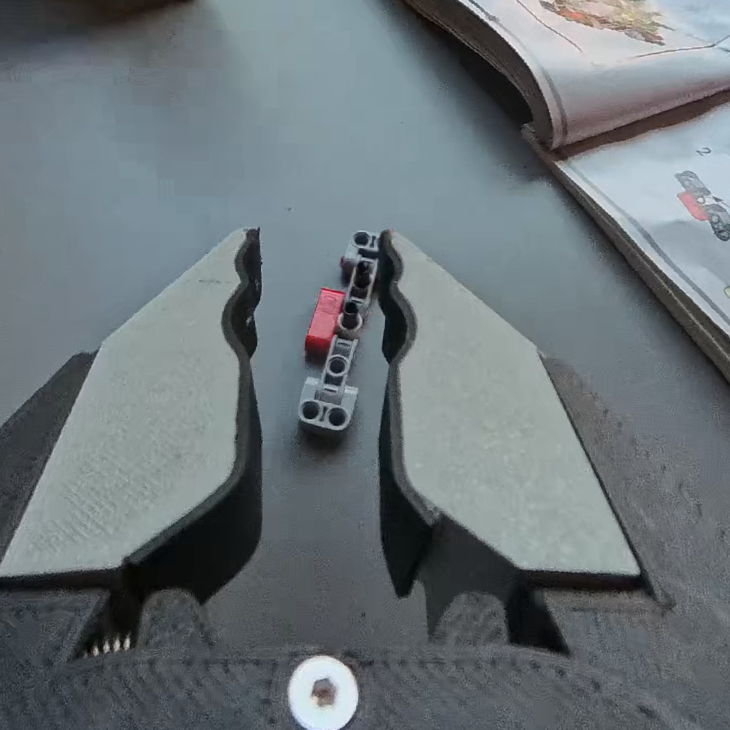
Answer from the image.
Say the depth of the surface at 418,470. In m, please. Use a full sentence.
From the lens, the surface at 418,470 is about 0.078 metres away.
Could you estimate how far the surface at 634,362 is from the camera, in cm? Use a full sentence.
The depth of the surface at 634,362 is 19.6 centimetres.
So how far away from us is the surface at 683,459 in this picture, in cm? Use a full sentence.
Along the camera's viewing axis, the surface at 683,459 is 18.4 centimetres out.
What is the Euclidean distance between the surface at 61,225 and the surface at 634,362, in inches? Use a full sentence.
A straight line from the surface at 61,225 to the surface at 634,362 would be 8.0 inches long.
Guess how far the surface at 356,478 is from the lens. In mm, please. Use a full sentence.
The distance from the camera to the surface at 356,478 is 174 millimetres.
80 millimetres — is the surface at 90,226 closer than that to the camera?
No
